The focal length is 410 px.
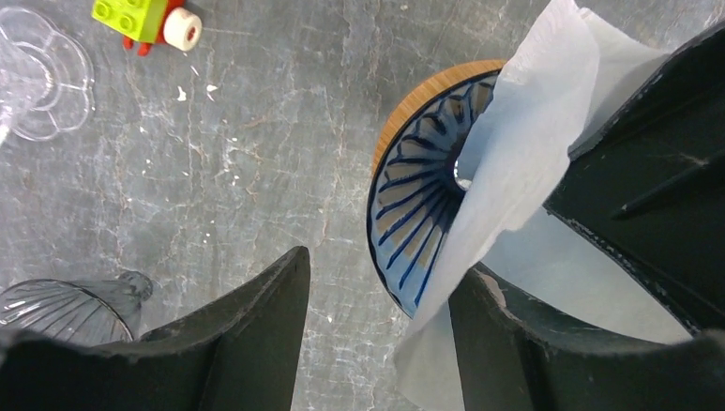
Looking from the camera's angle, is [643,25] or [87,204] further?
[87,204]

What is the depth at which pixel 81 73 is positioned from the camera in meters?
0.323

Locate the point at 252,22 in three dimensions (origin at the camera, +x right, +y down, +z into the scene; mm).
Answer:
(-81, -135, 300)

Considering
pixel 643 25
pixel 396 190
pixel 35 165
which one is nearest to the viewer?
pixel 396 190

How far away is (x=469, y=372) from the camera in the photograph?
0.107 metres

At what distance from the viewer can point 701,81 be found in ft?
0.260

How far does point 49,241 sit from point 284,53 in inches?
10.96

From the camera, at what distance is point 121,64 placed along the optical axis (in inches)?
12.59

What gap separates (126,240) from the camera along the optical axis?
0.370 metres

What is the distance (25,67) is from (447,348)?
38.1 cm

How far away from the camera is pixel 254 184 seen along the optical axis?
0.341 m

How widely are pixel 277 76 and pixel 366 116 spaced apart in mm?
74

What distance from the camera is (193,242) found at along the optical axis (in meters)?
0.364

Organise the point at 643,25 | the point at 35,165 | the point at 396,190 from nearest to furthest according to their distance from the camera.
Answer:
1. the point at 396,190
2. the point at 643,25
3. the point at 35,165

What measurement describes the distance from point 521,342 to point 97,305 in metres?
0.406

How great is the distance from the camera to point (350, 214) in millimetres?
342

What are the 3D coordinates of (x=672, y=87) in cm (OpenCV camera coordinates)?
(6.7, -2.5, 8.3)

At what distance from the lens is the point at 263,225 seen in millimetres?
352

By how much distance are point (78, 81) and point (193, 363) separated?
0.355m

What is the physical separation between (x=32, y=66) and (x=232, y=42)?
0.161m

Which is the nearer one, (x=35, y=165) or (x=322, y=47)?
(x=322, y=47)

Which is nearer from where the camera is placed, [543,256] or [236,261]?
[543,256]

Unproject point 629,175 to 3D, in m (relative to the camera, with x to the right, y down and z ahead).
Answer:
(0.068, -0.008, 0.100)
